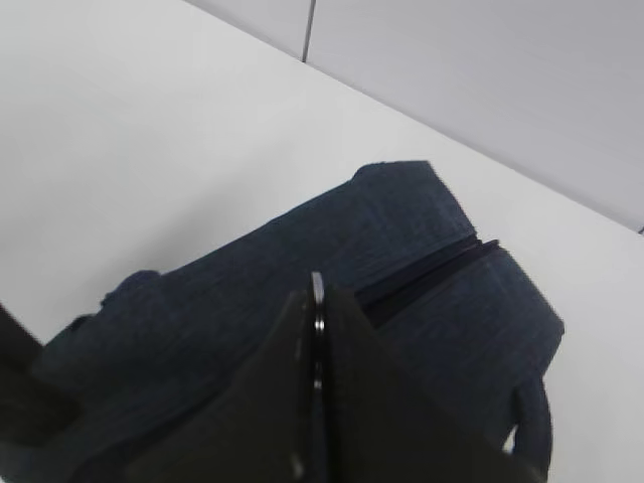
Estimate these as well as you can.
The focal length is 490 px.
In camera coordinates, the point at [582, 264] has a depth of 44.9 cm.
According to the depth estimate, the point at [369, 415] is 7.0 cm from the camera.
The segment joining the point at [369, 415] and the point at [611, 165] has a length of 51.6 cm.
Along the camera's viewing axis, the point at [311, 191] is 46.5 cm out.
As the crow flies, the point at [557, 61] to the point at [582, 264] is 18.6 cm.
